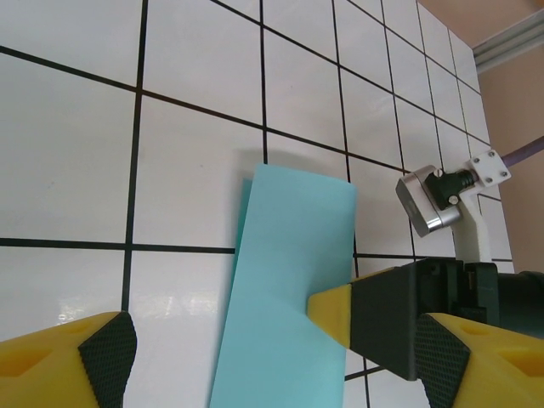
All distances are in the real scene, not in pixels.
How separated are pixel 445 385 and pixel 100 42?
24.2 centimetres

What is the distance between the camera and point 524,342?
0.072 meters

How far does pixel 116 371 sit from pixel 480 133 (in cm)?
65.4

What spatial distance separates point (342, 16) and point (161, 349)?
15.04 inches

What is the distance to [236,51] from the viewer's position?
0.893 ft

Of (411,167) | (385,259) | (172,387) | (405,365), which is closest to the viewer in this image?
(405,365)

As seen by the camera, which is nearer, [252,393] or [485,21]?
[252,393]

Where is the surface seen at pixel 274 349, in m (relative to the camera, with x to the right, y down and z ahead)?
(0.003, 0.096, 0.224)

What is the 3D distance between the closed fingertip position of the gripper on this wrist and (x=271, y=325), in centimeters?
14.0

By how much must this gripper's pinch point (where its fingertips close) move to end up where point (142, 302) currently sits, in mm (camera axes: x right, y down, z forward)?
(-74, 21, 97)

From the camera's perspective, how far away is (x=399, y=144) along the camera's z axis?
399 mm

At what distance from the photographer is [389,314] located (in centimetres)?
17.8

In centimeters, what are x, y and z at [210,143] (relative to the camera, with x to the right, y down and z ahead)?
(-4.3, -4.5, 24.0)

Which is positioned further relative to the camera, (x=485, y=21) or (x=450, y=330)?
(x=485, y=21)

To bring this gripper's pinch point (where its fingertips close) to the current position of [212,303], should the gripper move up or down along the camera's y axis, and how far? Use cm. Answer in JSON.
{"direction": "down", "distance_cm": 2.9}

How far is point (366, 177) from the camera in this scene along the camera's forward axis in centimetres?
34.5

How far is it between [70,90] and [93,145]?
0.034 metres

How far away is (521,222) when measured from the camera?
576mm

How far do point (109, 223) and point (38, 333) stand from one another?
0.389 ft

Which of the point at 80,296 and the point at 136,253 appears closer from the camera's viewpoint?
the point at 80,296

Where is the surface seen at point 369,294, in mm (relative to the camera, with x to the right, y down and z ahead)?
(54, 49, 185)

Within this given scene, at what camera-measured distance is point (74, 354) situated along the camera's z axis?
68 mm

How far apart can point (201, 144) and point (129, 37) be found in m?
0.082

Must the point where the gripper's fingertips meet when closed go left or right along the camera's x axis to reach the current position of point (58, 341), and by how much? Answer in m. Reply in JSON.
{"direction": "left", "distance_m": 0.048}

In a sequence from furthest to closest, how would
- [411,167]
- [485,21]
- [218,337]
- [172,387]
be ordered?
[485,21] → [411,167] → [218,337] → [172,387]

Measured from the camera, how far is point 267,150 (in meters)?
0.271

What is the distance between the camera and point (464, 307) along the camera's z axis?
171mm
